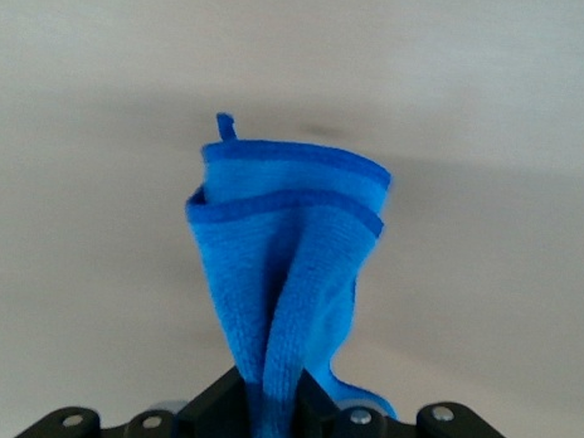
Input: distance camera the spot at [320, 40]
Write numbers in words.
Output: Twenty-nine centimetres
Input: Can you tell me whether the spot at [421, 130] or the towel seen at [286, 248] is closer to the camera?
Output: The towel seen at [286, 248]
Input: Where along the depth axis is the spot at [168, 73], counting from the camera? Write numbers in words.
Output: Thirty-one centimetres
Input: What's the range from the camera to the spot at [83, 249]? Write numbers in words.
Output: Thirty-six centimetres
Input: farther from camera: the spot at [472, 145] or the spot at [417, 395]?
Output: The spot at [417, 395]
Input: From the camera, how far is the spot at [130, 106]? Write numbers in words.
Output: Thirty-two centimetres
